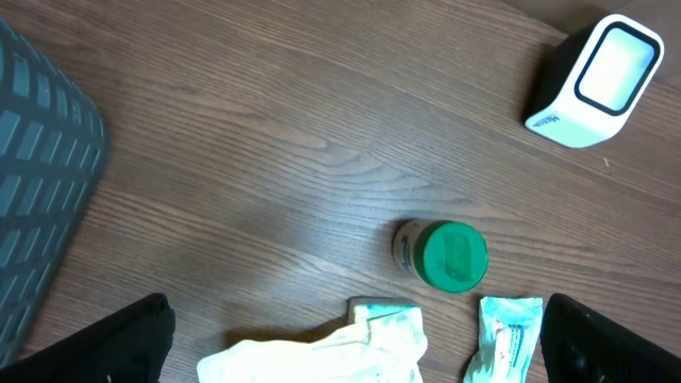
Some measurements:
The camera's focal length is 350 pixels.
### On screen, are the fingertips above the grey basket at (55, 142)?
no

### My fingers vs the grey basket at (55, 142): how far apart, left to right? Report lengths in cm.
left 19.0 cm

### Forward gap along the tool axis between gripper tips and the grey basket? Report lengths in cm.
14.8 cm

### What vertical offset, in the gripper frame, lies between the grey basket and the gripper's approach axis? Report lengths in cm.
up 0.2 cm

